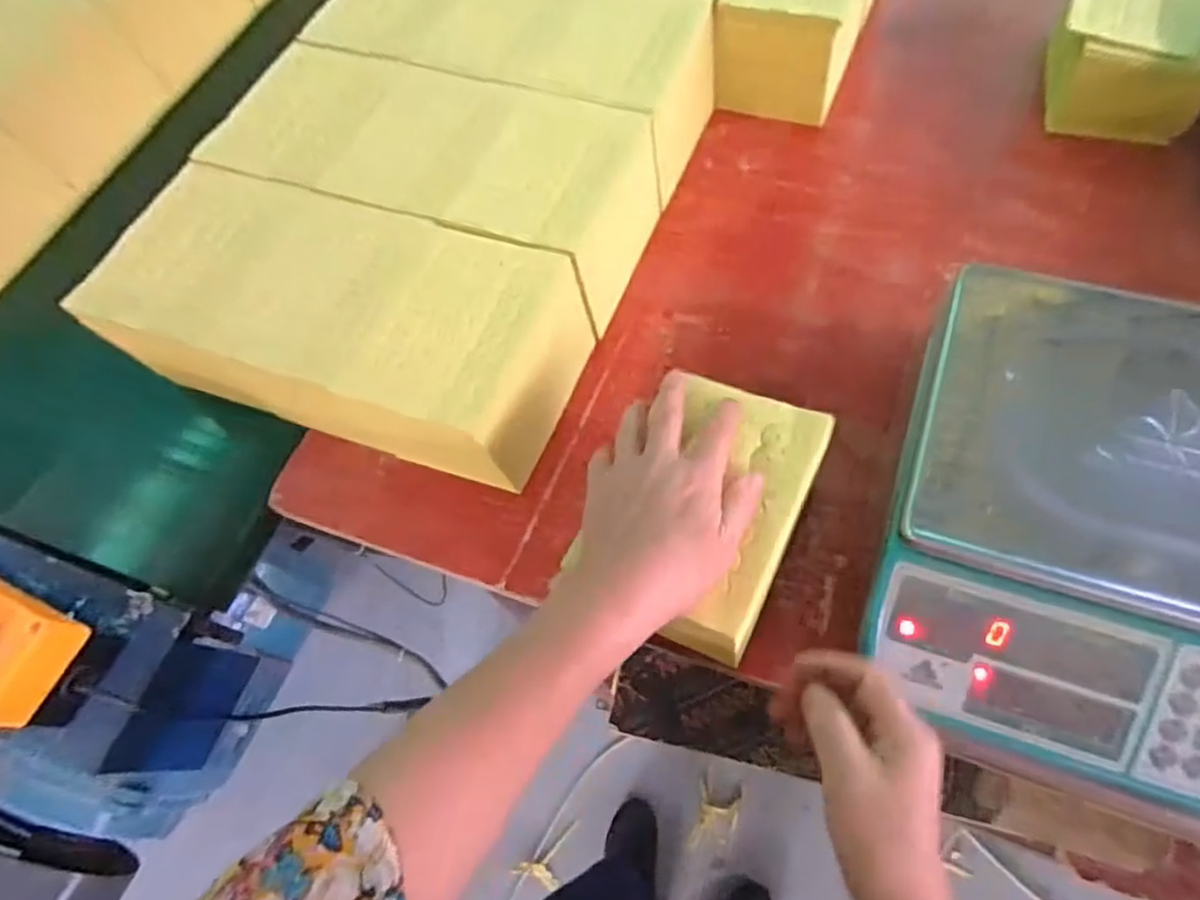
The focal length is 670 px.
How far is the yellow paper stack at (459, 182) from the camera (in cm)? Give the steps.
Edges: (264, 72), (649, 238)
True span ≈ 38.0 cm
Apparent span = √((649 − 264)² + (238 − 72)²) = 419 px
Depth = focal length × true span / apparent span = 670 × 38.0 / 419 = 60.8 cm
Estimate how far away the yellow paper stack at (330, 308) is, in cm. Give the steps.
Edges: (113, 247), (576, 386)
True span ≈ 39.5 cm
Apparent span = √((576 − 113)² + (386 − 247)²) = 483 px
Depth = focal length × true span / apparent span = 670 × 39.5 / 483 = 54.8 cm
